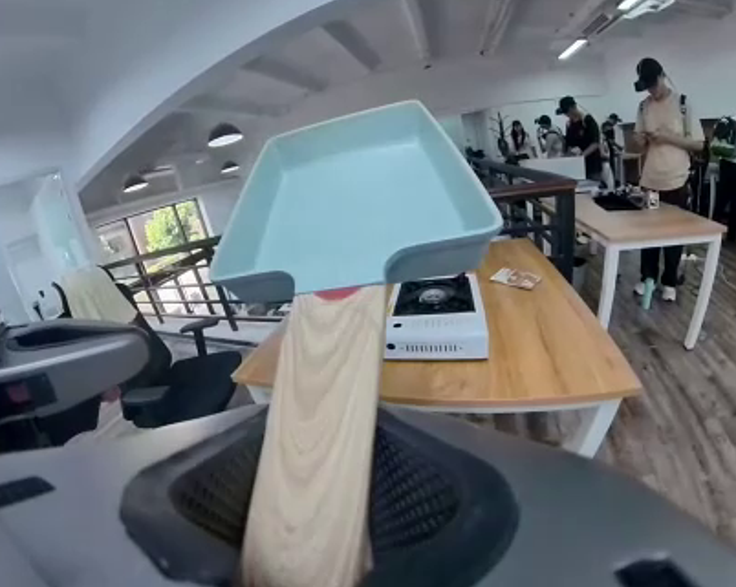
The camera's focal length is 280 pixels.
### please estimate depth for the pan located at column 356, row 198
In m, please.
Estimated at 0.194 meters.

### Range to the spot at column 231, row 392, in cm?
Somewhere near 121.6 centimeters.

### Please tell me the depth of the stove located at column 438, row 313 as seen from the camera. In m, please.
Roughly 0.701 meters.

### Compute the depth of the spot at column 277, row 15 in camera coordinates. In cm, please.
About 102.9 centimeters from the camera.

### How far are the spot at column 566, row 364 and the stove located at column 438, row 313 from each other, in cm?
They're about 31.9 centimeters apart.

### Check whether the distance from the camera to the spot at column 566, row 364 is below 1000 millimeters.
Yes.

